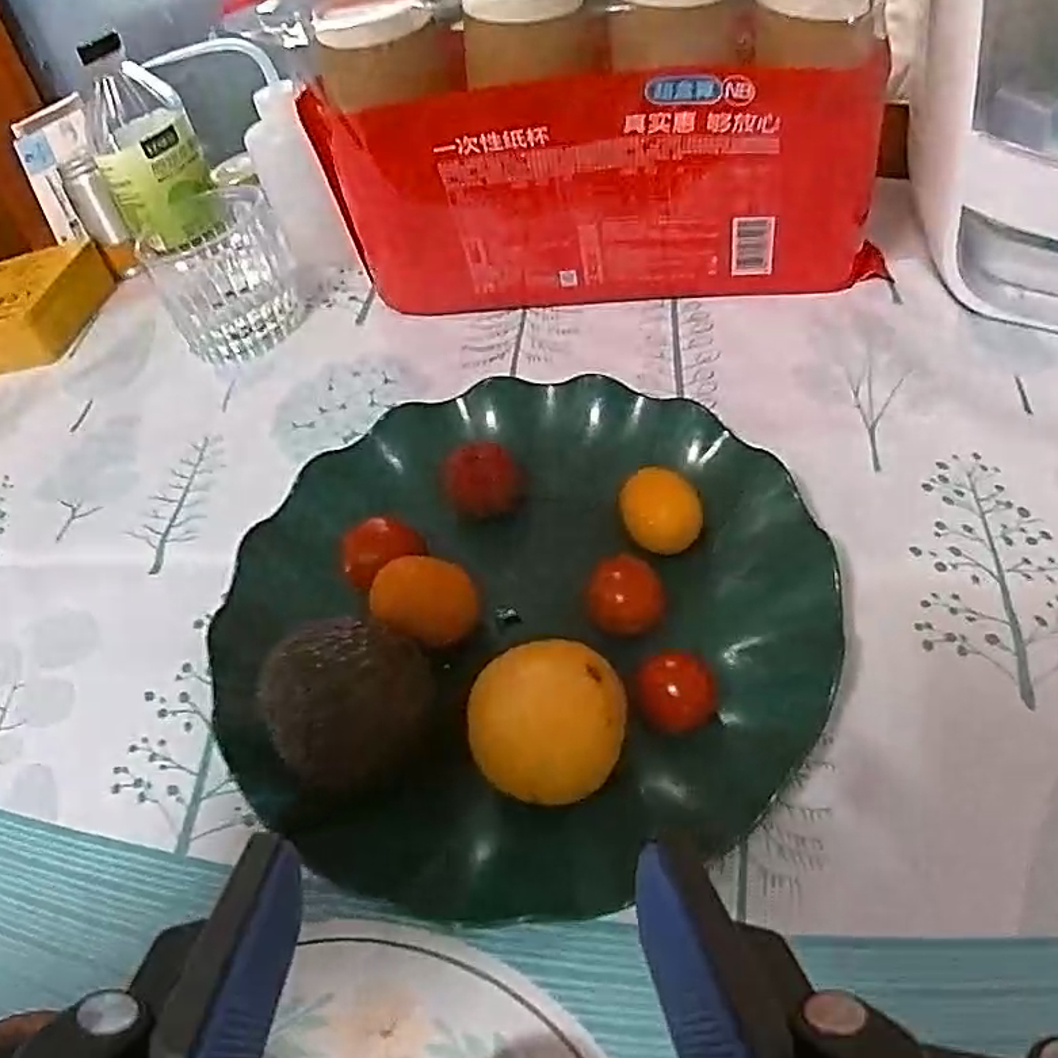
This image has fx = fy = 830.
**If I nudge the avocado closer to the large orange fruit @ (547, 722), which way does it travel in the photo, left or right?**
right

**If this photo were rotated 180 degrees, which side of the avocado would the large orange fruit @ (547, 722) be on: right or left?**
left

